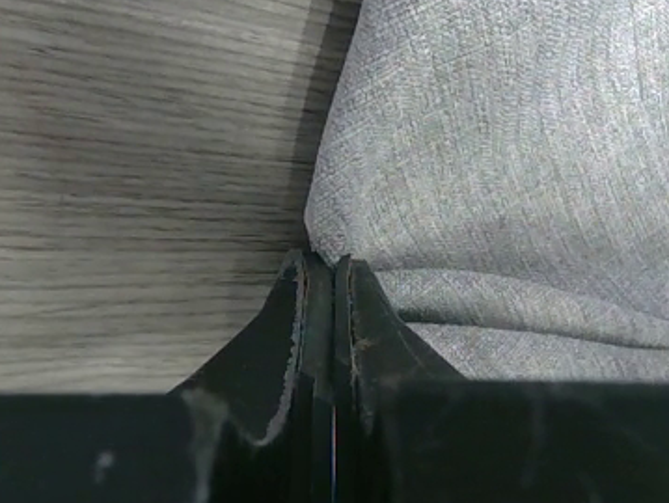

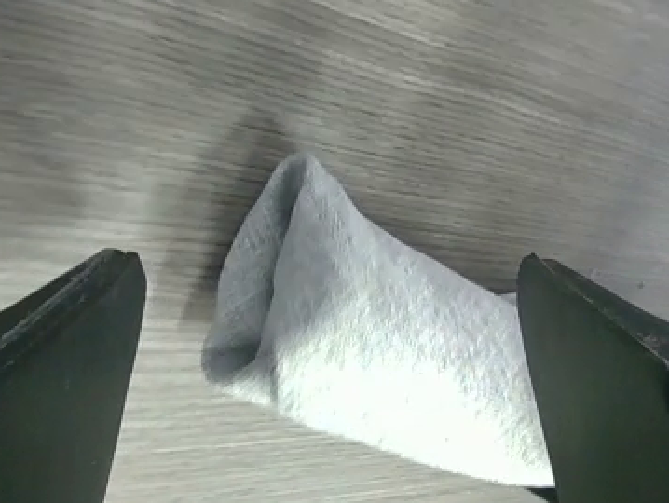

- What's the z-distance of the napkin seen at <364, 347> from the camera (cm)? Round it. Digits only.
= 17
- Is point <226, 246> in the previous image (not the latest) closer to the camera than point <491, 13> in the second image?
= yes
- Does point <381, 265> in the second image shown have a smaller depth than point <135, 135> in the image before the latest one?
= no
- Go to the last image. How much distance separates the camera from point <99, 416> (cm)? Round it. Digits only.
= 12
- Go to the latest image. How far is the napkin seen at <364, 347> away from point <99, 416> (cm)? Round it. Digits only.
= 7
